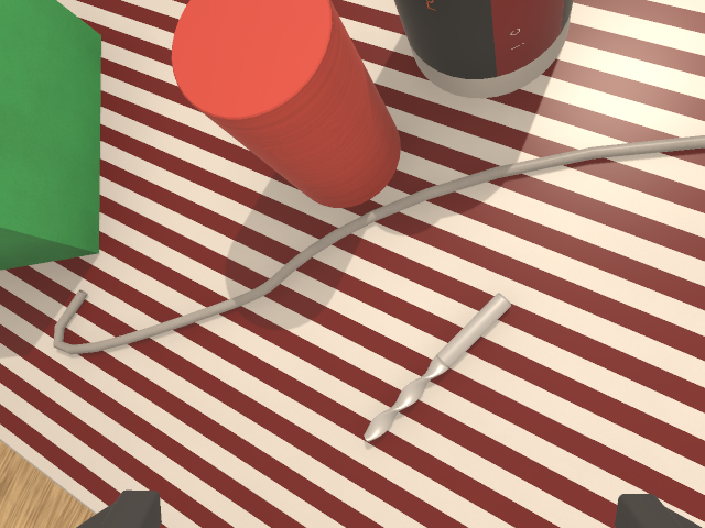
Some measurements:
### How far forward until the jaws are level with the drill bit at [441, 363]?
Approximately 7.6 centimetres

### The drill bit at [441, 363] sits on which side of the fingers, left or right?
Right

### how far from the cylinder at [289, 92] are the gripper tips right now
Approximately 10.0 centimetres

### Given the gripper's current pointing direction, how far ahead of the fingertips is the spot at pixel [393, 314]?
Approximately 9.3 centimetres

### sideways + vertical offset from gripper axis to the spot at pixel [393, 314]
0.8 centimetres to the right and 1.4 centimetres up

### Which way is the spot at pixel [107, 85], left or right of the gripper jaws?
Left

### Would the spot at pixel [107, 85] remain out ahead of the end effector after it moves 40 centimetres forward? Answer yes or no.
No

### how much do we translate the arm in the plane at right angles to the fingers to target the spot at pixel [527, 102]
5.8 centimetres to the right and 9.1 centimetres up

